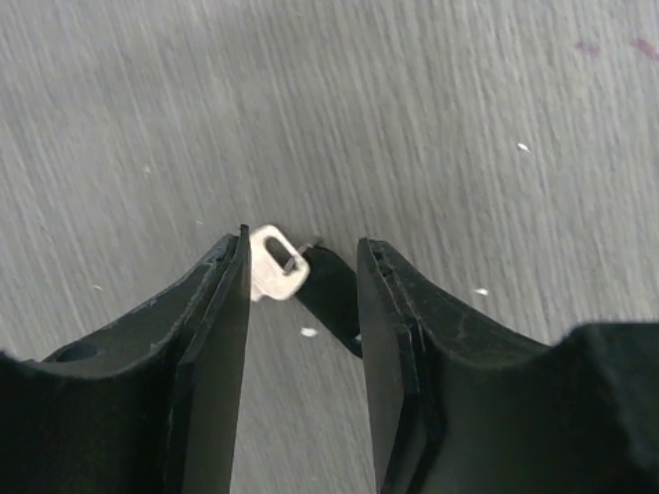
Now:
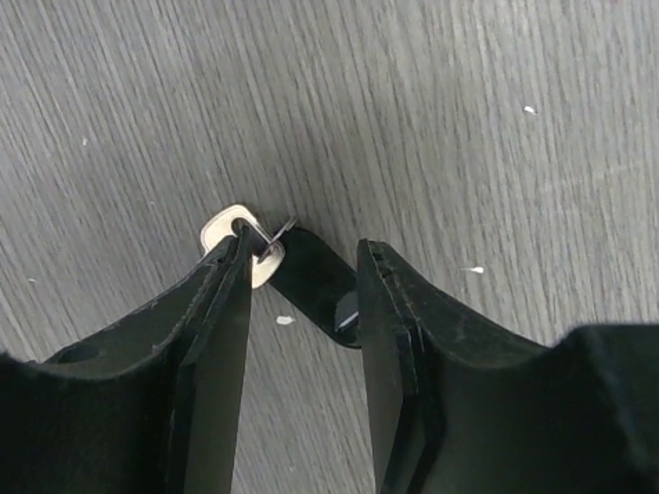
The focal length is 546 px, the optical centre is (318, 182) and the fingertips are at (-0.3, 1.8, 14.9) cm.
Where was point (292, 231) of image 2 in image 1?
[315, 249]
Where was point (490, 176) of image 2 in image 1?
[490, 206]
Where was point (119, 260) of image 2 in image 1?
[169, 271]
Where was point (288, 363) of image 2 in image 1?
[311, 373]
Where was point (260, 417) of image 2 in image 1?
[286, 424]
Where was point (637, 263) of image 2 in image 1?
[632, 290]
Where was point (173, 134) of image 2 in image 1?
[219, 164]
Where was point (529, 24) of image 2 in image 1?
[519, 73]
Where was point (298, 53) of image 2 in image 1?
[323, 97]
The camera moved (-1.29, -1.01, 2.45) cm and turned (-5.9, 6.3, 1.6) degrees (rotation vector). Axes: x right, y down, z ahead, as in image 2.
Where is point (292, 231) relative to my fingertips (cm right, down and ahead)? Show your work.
Same point in image 1: (315, 249)
Lens distortion: small
Without the rotation = (315, 249) rotated by (5.9, -6.3, -1.6) degrees = (256, 194)
Parallax in y = 194 − 231 = -37 px
Pixels from centre = 194 − 182 = 12 px
Depth = (focal length × move down − pixels from centre × move ahead) / parallax = (546 × (-1.01) − 12 × 2.45) / (-37) = (-551.46 − 29.4) / (-37) = -580.86 / (-37) = 15.7 cm
Right of the camera = (x − centre x) × depth / focal length = (292 − 318) × 15.7 / 546 = -0.7 cm
Down from the camera = (y − centre y) × depth / focal length = (231 − 182) × 15.7 / 546 = 1.4 cm
From the fingertips = (right, down, depth) − fingertips = (-0.7, 1.4, 15.7) − (-0.3, 1.8, 14.9) = (-0.4, -0.4, 0.8) cm
Between the fingers? maybe
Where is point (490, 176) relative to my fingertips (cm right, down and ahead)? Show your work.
Same point in image 1: (490, 206)
Lens distortion: small
Without the rotation = (490, 206) rotated by (5.9, -6.3, -1.6) degrees = (426, 146)
Parallax in x = 426 − 490 = -64 px
Pixels from centre = 426 − 318 = 108 px
Depth = (focal length × move right − pixels from centre × move ahead) / parallax = (546 × (-1.29) − 108 × 2.45) / (-64) = (-704.34 − 264.6) / (-64) = -968.94 / (-64) = 15.1 cm
Right of the camera = (x − centre x) × depth / focal length = (490 − 318) × 15.1 / 546 = 4.8 cm
Down from the camera = (y − centre y) × depth / focal length = (176 − 182) × 15.1 / 546 = -0.2 cm
From the fingertips = (right, down, depth) − fingertips = (4.8, -0.2, 15.1) − (-0.3, 1.8, 14.9) = (5.1, -2.0, 0.2) cm
Between the fingers? no
